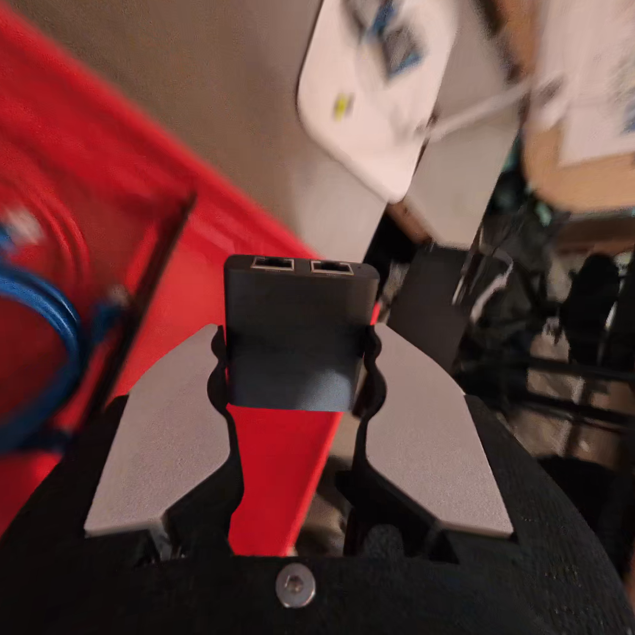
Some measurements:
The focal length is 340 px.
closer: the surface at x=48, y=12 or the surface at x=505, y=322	The surface at x=48, y=12
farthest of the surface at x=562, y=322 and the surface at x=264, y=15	The surface at x=562, y=322
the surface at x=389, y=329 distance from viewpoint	0.122 m
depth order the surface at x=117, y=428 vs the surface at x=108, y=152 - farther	The surface at x=108, y=152
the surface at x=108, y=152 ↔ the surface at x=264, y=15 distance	0.207 m
